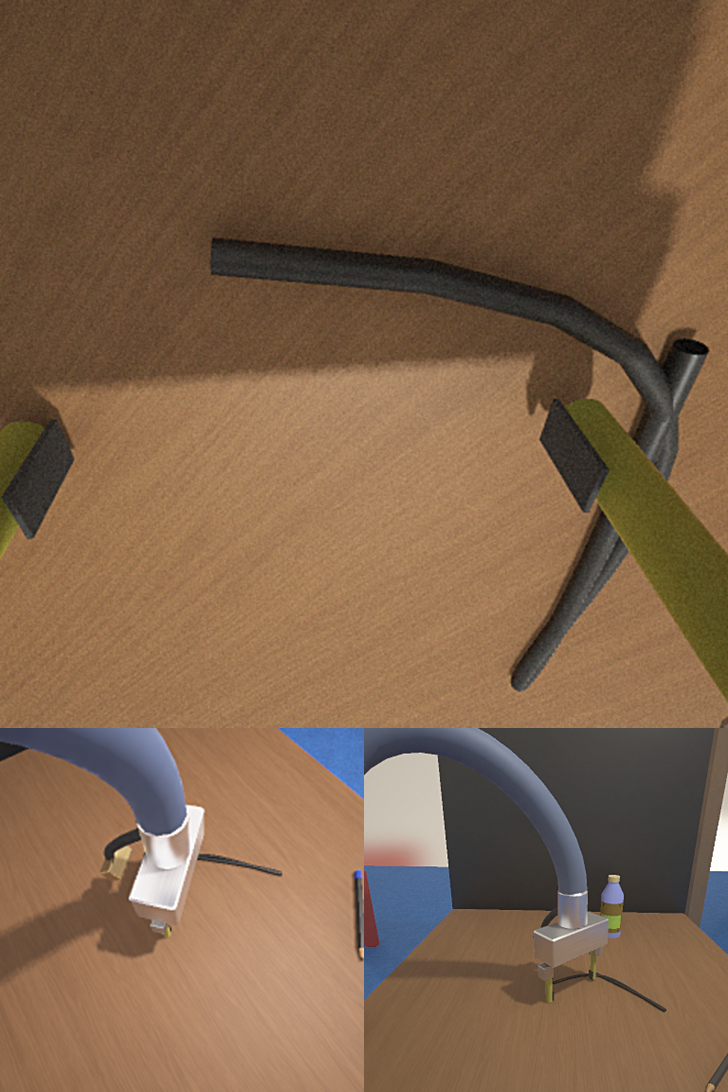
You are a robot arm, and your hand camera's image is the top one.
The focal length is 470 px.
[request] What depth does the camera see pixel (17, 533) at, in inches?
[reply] 4.5
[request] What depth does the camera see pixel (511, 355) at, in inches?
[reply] 4.1
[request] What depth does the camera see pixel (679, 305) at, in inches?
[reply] 4.1
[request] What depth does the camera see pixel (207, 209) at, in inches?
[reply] 3.0
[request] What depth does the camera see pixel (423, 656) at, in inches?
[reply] 7.4
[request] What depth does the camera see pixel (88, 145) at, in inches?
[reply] 2.7
